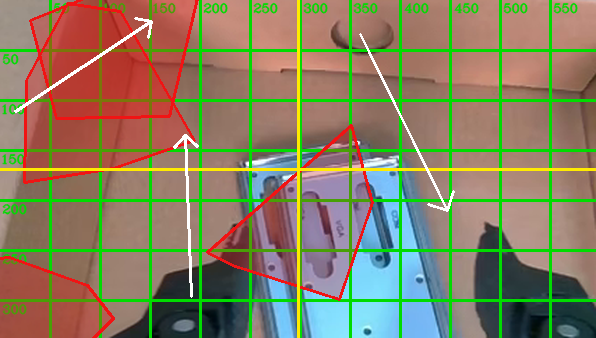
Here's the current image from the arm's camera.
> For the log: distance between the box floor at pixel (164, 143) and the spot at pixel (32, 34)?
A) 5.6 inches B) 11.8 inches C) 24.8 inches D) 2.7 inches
D
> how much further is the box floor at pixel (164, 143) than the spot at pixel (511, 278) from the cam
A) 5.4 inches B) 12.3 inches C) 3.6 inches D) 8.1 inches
A
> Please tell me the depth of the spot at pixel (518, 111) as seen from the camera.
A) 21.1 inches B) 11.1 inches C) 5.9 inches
B
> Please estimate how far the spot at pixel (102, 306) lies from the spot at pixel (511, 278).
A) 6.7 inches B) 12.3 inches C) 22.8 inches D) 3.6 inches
A
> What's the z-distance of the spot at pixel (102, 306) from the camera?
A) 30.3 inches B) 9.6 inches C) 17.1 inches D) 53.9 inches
B
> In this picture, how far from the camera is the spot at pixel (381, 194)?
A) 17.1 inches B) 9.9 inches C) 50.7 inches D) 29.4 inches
B
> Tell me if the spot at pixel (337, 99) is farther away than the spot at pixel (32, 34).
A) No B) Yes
B
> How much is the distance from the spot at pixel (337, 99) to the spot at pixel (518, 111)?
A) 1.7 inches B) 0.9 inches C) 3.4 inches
C
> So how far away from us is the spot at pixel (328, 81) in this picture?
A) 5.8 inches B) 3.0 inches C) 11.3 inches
C
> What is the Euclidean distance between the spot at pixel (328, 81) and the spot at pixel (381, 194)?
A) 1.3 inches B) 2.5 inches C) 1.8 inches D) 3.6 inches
B
